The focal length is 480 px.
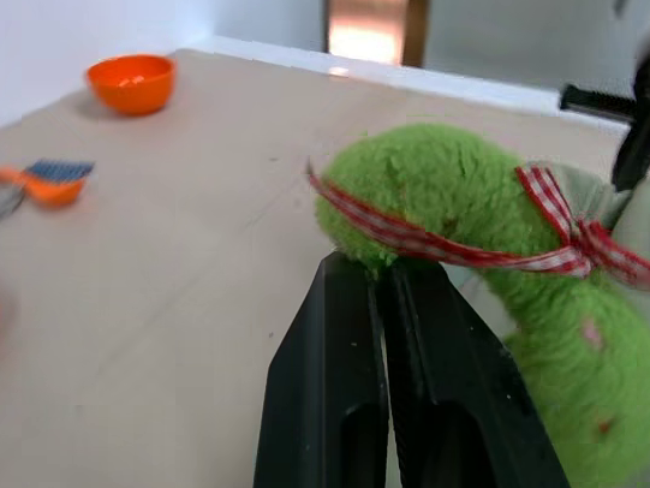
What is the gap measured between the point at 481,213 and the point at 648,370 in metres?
0.040

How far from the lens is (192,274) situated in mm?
362

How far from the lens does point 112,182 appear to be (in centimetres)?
46.4

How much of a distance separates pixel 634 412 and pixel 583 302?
20mm

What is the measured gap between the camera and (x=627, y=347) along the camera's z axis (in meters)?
0.083

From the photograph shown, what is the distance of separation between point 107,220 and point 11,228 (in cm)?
8.1

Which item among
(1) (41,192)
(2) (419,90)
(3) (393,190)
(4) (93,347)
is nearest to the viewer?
(3) (393,190)

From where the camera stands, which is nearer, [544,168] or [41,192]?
[544,168]

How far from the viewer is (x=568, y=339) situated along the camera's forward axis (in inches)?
3.27

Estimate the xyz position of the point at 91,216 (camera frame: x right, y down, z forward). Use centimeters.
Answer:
(-20.5, -2.4, 42.1)

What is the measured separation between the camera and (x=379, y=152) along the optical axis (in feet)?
0.282

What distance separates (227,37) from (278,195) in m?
0.566

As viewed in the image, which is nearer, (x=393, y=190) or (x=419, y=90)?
(x=393, y=190)

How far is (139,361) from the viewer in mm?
301

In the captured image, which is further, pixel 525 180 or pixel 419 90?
pixel 419 90

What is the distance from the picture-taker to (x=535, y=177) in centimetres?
8.7

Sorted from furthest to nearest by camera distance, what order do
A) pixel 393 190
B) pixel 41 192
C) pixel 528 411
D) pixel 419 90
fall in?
pixel 419 90
pixel 41 192
pixel 393 190
pixel 528 411

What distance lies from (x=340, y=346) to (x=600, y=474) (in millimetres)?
56

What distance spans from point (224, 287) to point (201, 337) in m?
0.046

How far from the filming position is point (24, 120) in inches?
22.96

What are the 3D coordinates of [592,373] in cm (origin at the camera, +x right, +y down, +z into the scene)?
(4.6, 2.2, 8.2)

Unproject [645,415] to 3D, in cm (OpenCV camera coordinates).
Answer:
(5.6, 3.0, 8.2)

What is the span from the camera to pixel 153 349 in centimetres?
30.9
